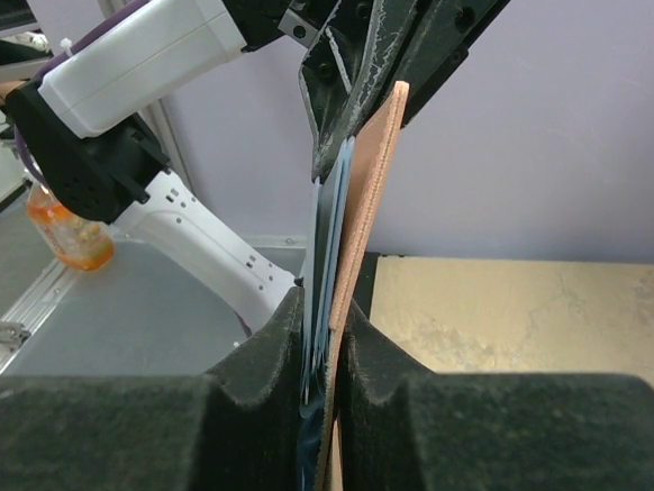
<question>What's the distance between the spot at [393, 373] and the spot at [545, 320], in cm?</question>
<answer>62.4</answer>
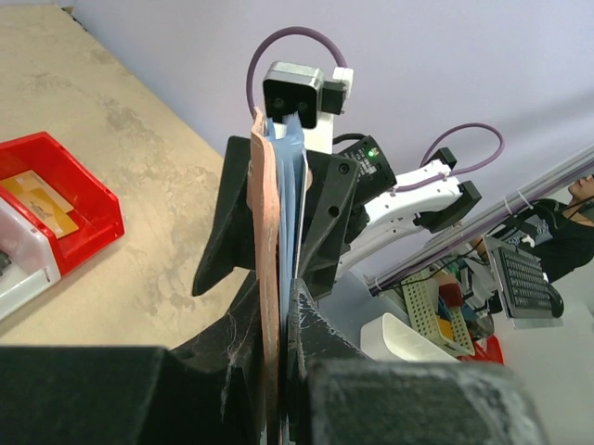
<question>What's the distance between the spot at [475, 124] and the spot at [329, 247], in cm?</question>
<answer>63.2</answer>
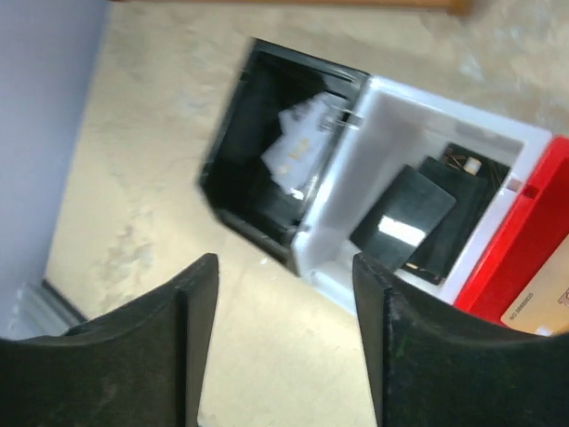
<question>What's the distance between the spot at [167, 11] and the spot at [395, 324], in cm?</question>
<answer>54.1</answer>
